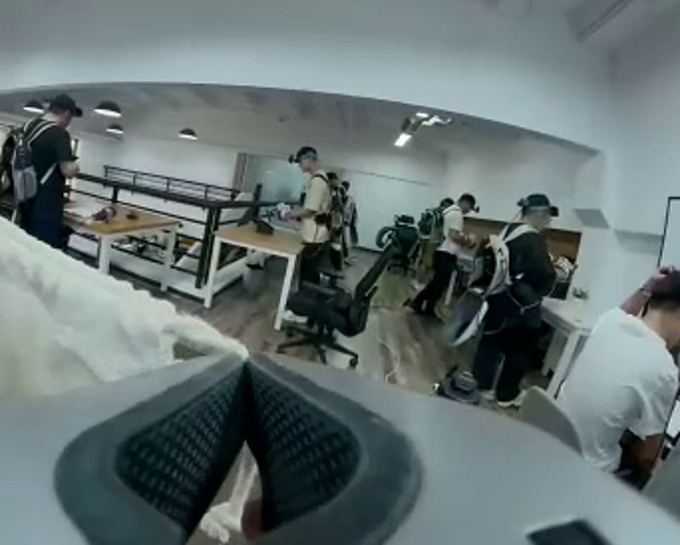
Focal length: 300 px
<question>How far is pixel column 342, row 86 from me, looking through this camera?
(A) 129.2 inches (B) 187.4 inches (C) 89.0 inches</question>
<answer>(C)</answer>
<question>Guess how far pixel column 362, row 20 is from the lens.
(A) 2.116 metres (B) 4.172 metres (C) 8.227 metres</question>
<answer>(A)</answer>
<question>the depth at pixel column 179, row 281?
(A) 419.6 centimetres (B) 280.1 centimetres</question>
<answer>(B)</answer>
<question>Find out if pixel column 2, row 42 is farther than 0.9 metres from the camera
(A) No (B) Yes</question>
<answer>(B)</answer>
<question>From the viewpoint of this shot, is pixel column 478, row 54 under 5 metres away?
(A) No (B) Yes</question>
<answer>(B)</answer>
